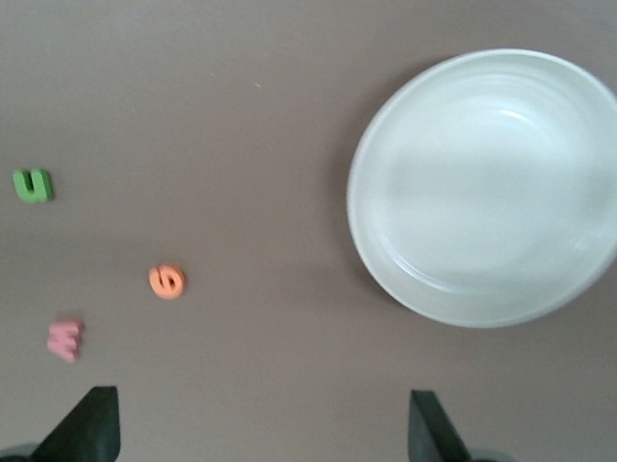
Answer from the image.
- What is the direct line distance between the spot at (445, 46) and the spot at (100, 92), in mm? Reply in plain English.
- The spot at (100, 92) lies at a distance from the spot at (445, 46) of about 246 millimetres.
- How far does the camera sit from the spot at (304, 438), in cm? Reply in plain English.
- The distance from the camera to the spot at (304, 438) is 44.6 centimetres.
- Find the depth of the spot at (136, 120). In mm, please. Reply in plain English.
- The distance from the camera to the spot at (136, 120) is 357 millimetres.
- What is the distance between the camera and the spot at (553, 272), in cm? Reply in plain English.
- From the viewpoint of this photo, the spot at (553, 272) is 37.3 centimetres away.
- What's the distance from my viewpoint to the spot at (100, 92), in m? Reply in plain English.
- The camera sees the spot at (100, 92) at a depth of 0.352 metres.
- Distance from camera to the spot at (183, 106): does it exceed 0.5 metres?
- no
